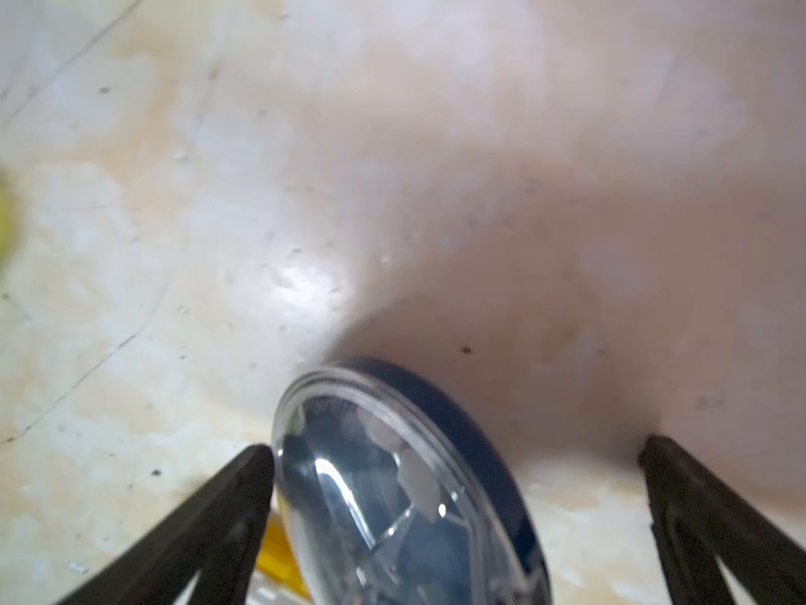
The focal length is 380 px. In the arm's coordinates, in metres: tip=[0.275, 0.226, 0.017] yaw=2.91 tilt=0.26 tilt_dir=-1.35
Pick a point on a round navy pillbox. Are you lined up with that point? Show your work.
Round navy pillbox: at (408, 484)
Going straight down, the gripper lands at: (456, 476)
Gap right in the picture ≈ -0.010 m
Gap up in the picture ≈ 0.006 m (measured in the arm's xy plane; from this camera angle, the point appears below the landing spot)
Picture right, in the arm's axes = (cos(yaw), sin(yaw)) = (cos(2.91), sin(2.91)) = (-0.973, 0.230)
Picture up, in the arm's axes = (-sin(yaw), cos(yaw)) = (-0.230, -0.973)
Move = gap right · picture right + gap up · picture up = -0.010 · (-0.973, 0.230) + 0.006 · (-0.230, -0.973) = (0.008, -0.008) m
Target = tip + move = (0.275, 0.226) + (0.008, -0.008) = (0.283, 0.218) m
Length of the move = √(0.008² + (-0.008)²) = 0.011 m
Lined up (within 0.02 m)? 0.011 < 0.02, so yes
